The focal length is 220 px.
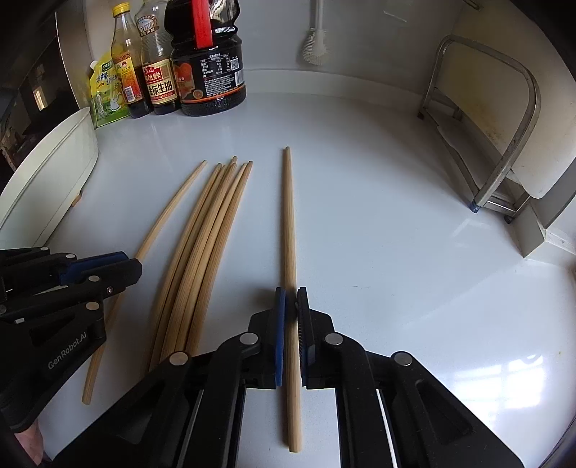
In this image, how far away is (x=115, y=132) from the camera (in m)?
0.267

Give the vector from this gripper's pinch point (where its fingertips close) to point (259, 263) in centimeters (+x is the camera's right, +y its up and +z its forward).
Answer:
(-2.0, 2.5, 1.2)

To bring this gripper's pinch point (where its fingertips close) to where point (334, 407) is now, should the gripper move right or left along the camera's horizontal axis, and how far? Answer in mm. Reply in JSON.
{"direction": "right", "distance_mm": 24}

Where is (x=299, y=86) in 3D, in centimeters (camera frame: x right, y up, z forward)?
(1.7, 25.4, 28.9)

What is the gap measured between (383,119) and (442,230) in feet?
0.639

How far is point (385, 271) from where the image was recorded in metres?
0.139

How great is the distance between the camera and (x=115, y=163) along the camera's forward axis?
21.0 cm

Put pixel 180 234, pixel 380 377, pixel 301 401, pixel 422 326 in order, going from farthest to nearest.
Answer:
pixel 180 234, pixel 422 326, pixel 301 401, pixel 380 377

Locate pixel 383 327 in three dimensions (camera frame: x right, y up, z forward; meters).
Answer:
(0.057, -0.050, 0.119)

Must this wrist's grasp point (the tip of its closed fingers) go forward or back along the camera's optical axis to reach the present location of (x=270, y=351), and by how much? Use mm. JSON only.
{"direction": "back", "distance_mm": 55}

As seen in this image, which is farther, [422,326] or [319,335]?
[422,326]

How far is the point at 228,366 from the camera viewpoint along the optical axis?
0.203ft

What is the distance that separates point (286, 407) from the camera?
0.095 m

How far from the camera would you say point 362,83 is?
0.265m

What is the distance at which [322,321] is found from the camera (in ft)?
0.303

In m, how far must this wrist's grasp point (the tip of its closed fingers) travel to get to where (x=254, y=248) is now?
0.046

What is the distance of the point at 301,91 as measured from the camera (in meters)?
0.296

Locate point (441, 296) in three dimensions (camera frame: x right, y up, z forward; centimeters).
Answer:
(10.9, -3.6, 12.8)

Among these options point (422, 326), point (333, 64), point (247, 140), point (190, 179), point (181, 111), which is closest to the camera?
point (422, 326)

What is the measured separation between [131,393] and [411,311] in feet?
0.498

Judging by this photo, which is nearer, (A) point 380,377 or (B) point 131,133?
(A) point 380,377

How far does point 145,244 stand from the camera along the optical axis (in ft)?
0.474

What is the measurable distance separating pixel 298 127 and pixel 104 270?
23.6cm

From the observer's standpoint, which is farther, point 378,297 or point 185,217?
point 185,217

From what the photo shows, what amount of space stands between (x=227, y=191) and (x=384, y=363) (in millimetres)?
157

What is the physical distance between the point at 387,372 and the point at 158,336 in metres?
0.124

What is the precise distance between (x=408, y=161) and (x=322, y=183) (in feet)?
0.374
